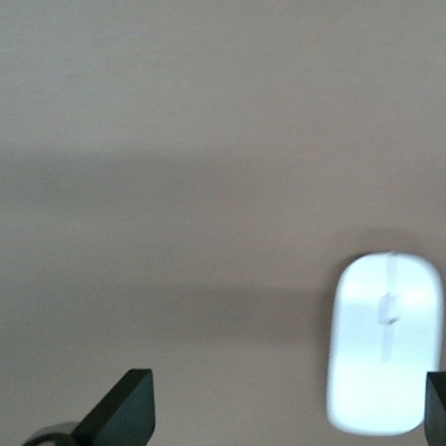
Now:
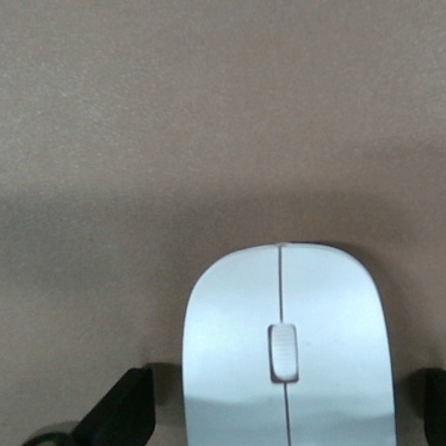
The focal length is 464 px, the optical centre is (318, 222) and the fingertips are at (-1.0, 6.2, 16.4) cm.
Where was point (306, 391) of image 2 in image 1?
[400, 327]
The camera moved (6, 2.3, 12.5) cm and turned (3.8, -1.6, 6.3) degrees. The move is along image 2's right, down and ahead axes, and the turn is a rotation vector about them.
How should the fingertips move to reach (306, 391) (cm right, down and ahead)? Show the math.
Same point in image 1: (400, 327)
Lens distortion: small
Corrected for the turn = (400, 327) rotated by (-3.8, 1.6, -6.3) degrees = (428, 350)
Disparity in x = 428 - 306 = 122 px
Pixels from centre = 428 - 318 = 110 px
Depth = (focal length · move right - pixels from centre · move ahead) / disparity = (464 · 6 - 110 · 12.5) / 122 = (2784 - 1375) / 122 = 1409 / 122 = 11.5 cm
Right of the camera = (x - centre x) · depth / focal length = (306 - 318) · 11.5 / 464 = -0.3 cm
Down from the camera = (y - centre y) · depth / focal length = (391 - 222) · 11.5 / 464 = 4.2 cm
From the fingertips = (right, down, depth) - fingertips = (-0.3, 4.2, 11.5) - (-1.0, 6.2, 16.4) = (0.7, -2.0, -4.9) cm
Would closing now pinch that exact spot? no
